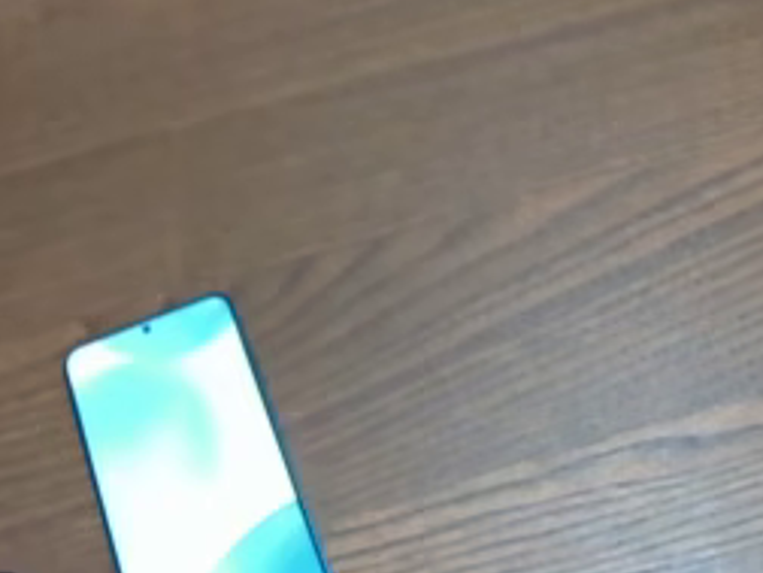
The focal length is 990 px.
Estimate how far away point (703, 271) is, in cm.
44.6
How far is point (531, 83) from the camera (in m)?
0.491
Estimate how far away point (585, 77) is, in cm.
49.2
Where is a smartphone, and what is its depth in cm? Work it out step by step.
Position in the image: (213, 541)
Edges: (109, 536), (292, 470)
Size in the image = sqrt((292 - 109)**2 + (536 - 470)**2) = 195 px
Real size ~ 7.5 cm
Depth = focal length * real size / size in the image = 990 * 7.5 / 195 = 38.1 cm
